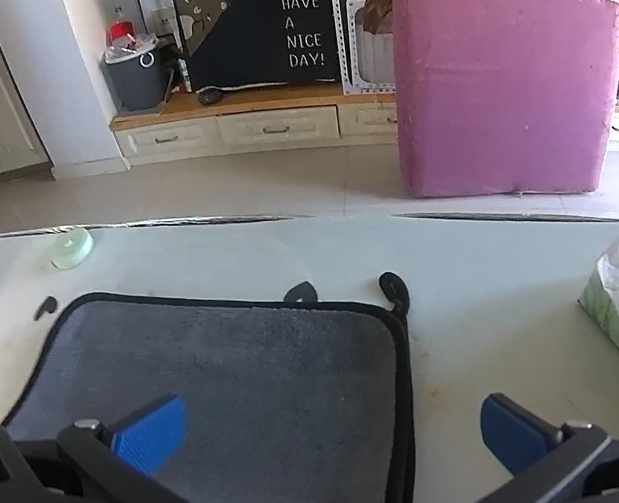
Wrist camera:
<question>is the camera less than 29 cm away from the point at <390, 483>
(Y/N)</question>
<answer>Y</answer>
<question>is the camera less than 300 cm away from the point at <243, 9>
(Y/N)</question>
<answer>Y</answer>
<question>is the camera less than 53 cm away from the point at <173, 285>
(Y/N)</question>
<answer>Y</answer>
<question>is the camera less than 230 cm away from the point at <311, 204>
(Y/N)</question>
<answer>Y</answer>
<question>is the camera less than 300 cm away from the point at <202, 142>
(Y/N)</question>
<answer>Y</answer>
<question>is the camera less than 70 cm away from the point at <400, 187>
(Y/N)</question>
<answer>N</answer>
